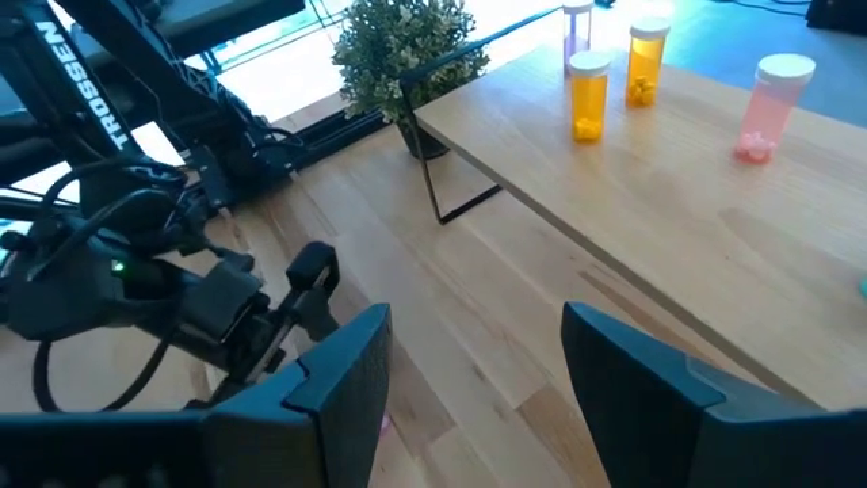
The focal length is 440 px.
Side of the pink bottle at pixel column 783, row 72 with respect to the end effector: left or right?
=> Right.
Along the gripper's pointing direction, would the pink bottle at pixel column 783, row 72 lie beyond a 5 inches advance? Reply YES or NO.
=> YES.
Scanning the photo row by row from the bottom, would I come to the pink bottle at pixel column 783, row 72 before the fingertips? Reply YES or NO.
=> NO.
